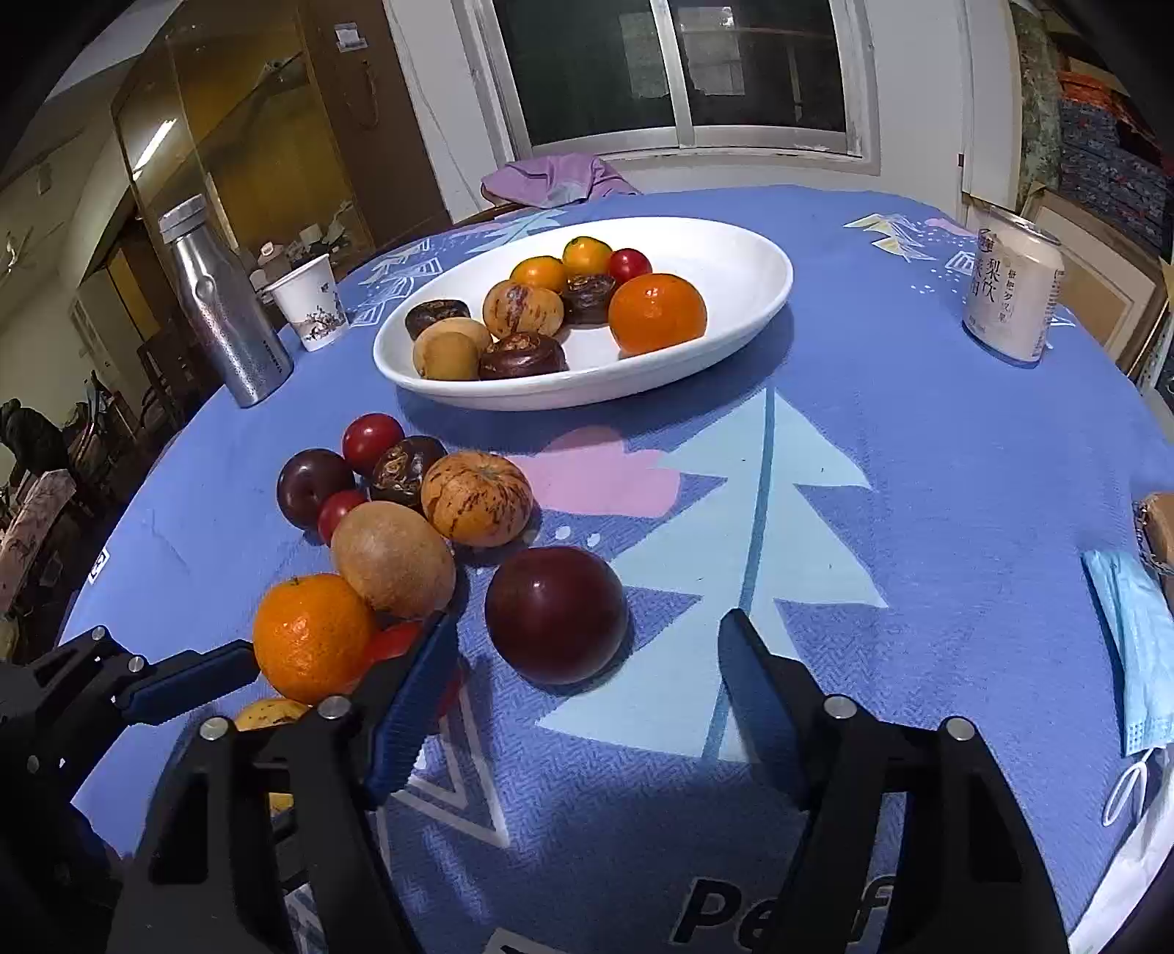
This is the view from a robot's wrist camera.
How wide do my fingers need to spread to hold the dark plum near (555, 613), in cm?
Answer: 3.9 centimeters.
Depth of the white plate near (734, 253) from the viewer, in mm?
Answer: 262 millimeters.
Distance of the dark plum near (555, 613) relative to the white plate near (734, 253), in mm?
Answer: 269 millimeters.
